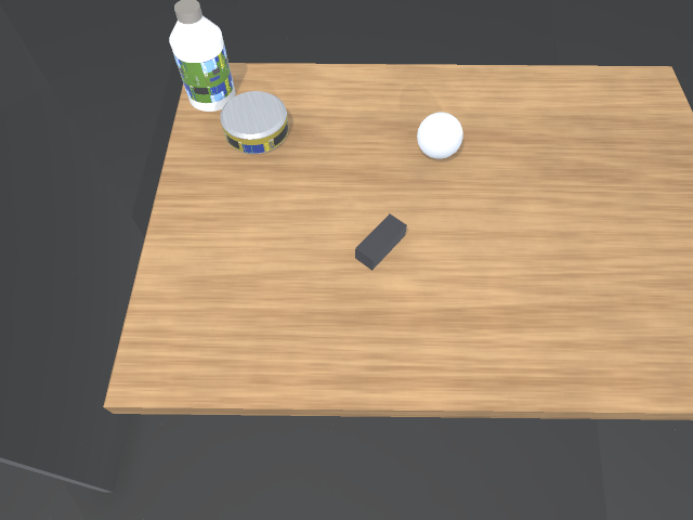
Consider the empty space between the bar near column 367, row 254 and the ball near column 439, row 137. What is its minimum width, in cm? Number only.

10

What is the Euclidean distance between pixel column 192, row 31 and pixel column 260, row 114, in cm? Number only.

12

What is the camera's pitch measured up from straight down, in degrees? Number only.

30

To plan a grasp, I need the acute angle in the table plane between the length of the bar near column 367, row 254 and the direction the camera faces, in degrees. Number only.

40

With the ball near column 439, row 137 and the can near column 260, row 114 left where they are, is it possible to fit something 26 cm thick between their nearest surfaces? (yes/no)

no

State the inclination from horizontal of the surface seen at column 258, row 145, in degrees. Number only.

90

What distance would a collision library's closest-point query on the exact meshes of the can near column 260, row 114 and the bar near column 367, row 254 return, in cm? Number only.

18

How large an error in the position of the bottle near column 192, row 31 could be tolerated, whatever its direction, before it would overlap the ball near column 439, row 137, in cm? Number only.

26

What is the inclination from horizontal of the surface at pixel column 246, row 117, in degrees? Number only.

0

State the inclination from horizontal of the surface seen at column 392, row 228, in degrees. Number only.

0

